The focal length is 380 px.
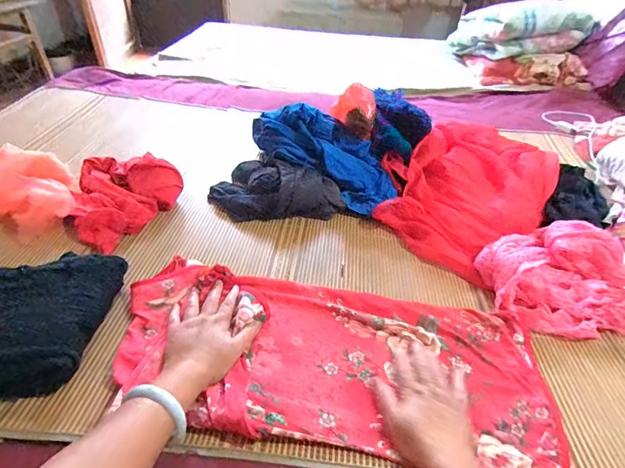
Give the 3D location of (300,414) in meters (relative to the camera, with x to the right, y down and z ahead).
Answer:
(-0.014, 0.218, 0.457)

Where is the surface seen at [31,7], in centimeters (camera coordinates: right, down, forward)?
(-143.1, -115.3, 193.0)

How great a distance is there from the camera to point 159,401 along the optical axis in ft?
1.281

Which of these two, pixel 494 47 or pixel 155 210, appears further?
pixel 494 47

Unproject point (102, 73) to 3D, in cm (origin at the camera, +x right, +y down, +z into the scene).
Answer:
(-70.1, -53.5, 126.4)

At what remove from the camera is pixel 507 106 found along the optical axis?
1.310 meters

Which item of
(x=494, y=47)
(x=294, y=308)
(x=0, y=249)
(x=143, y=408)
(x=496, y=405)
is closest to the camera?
(x=143, y=408)

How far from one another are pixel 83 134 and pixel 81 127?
3.2cm

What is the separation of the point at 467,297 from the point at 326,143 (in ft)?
1.413

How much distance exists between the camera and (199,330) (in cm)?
51.6

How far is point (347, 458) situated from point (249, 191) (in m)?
0.514

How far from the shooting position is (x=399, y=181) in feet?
2.698

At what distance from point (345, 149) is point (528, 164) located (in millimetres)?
386

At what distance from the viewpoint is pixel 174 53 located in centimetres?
156.7

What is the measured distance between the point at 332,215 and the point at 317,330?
297 millimetres

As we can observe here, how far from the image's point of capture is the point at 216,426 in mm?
425

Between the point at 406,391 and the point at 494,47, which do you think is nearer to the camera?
the point at 406,391

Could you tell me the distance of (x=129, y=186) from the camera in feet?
2.433

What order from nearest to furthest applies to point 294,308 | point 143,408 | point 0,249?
point 143,408 → point 294,308 → point 0,249

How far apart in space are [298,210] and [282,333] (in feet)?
0.955

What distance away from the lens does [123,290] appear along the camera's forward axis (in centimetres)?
58.2

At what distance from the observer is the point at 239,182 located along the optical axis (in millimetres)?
861

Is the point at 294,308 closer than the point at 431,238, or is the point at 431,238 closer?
the point at 294,308
